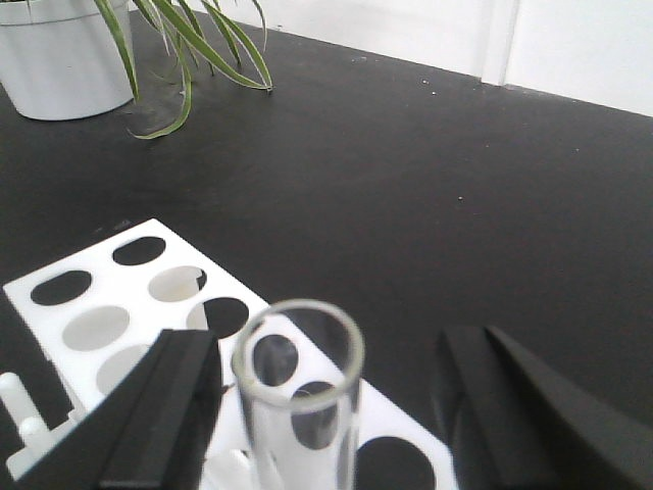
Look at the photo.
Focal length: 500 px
Prompt: i need the depth for the surface at x=153, y=191
Roughly is fine.
Response: 0.46 m

Prompt: Give the depth of the surface at x=253, y=184 relative to the camera. Roughly is fine.
Response: 0.47 m

Prompt: Between the surface at x=460, y=421 and the surface at x=331, y=83, which is at greater depth?
Response: the surface at x=331, y=83

Prompt: which is deeper the surface at x=121, y=347 or the surface at x=345, y=208
Response: the surface at x=345, y=208

Prompt: Say the depth of the surface at x=549, y=235. Roughly is fine.
Response: 0.39 m

Prompt: If you stretched a string from the surface at x=549, y=235 straight to the surface at x=153, y=191, how long would it be? Roughly is fine.
Response: 0.34 m

